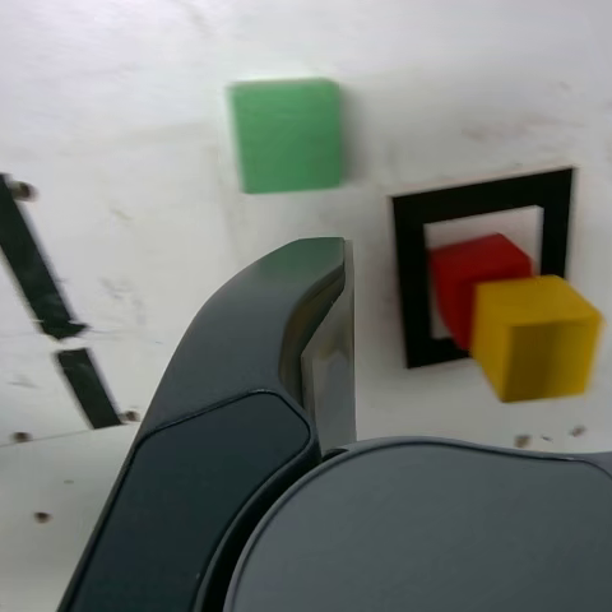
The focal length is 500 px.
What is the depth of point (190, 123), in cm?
22.2
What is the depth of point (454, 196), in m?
0.251
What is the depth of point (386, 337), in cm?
28.5
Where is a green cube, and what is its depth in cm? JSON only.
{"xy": [287, 134], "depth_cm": 19.8}
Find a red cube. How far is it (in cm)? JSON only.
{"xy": [473, 282], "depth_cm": 23.1}
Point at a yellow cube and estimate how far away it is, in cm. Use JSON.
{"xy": [534, 335], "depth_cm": 19.8}
